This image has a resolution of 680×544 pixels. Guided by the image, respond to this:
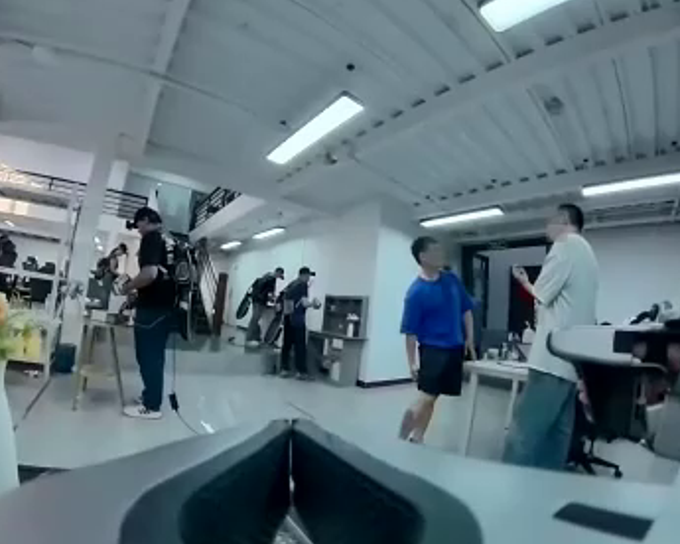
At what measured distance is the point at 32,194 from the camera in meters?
2.075

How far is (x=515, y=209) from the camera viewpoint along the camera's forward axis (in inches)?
170.14

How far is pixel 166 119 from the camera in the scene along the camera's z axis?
2.699m

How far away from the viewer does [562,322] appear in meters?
1.464

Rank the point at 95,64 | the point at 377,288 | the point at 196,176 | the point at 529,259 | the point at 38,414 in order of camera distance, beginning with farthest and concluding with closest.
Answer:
the point at 529,259
the point at 377,288
the point at 196,176
the point at 95,64
the point at 38,414

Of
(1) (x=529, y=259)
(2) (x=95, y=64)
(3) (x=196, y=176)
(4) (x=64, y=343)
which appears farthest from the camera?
(1) (x=529, y=259)

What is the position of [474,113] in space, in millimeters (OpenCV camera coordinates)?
(1284, -1462, 2542)

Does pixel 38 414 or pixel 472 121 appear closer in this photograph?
pixel 38 414

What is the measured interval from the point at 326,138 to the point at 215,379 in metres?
3.257

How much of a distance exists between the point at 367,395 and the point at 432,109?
11.239 ft

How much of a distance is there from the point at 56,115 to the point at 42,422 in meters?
3.326

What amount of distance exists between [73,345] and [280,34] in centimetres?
363.6

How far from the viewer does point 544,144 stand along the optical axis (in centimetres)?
282.9

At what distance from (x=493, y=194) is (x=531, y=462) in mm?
3508

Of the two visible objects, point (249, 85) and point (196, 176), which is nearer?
point (249, 85)

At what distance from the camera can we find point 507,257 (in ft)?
18.319

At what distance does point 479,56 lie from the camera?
1.867 m

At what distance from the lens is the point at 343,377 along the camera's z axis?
4.101 metres

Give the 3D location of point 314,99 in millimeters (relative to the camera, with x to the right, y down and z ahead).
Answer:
(-195, -1589, 2511)

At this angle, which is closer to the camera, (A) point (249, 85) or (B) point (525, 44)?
(B) point (525, 44)

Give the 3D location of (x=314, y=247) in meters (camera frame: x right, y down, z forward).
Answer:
(-0.466, -0.459, 5.470)

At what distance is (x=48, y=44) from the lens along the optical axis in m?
1.348

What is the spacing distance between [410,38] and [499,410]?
13.251 ft
